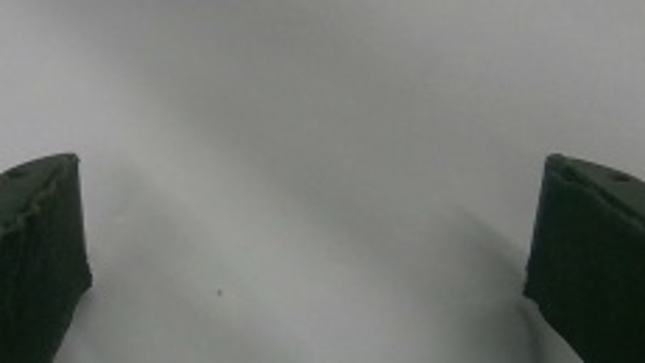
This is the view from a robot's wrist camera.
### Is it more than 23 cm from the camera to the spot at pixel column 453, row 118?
No

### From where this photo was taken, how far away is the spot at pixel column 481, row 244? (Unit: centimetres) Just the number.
11.4

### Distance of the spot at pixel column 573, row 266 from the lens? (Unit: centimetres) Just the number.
8.3

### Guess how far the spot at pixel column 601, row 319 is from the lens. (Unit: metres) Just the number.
0.079

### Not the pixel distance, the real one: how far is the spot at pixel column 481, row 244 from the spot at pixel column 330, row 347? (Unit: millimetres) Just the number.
34

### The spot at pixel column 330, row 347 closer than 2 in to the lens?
No

